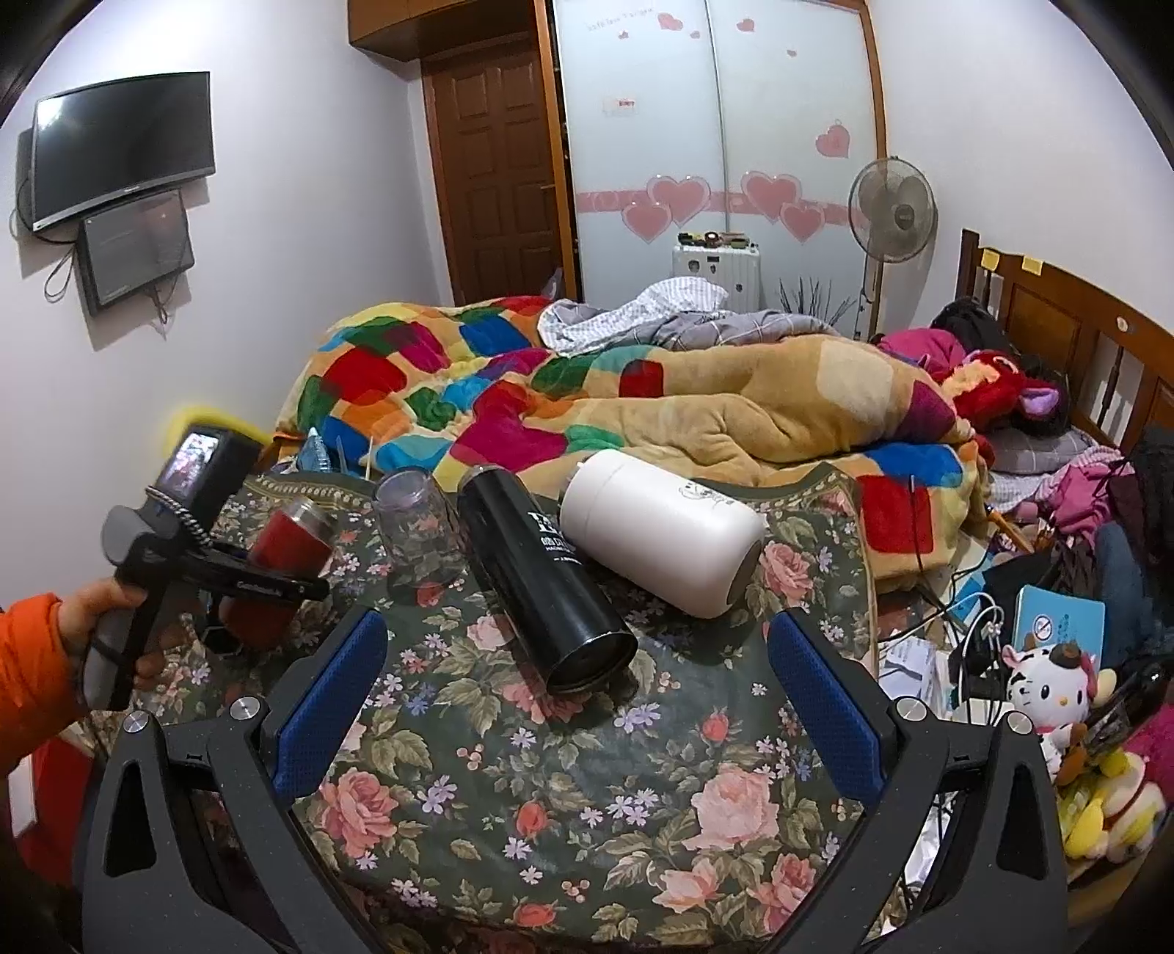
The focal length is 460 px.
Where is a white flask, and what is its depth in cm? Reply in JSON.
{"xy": [679, 538], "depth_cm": 27.9}
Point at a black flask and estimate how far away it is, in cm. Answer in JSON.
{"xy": [577, 641], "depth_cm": 24.4}
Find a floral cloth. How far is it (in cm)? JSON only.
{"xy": [483, 813], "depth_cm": 21.7}
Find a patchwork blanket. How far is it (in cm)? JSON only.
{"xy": [446, 392], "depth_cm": 89.2}
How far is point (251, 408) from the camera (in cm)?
136.2
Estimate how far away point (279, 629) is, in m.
0.29
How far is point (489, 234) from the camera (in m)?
2.53
